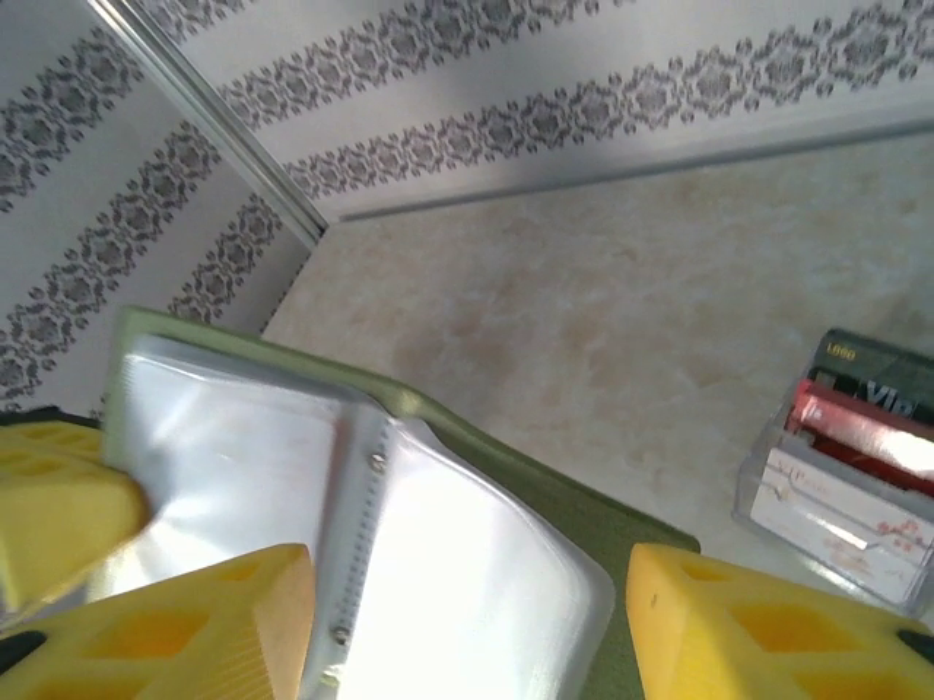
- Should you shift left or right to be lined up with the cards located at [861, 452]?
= right
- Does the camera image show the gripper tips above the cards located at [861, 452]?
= no
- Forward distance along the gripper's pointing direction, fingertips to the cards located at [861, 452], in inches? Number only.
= 7.7
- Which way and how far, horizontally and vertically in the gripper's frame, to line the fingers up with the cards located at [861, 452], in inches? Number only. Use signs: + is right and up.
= 8.8, -4.6
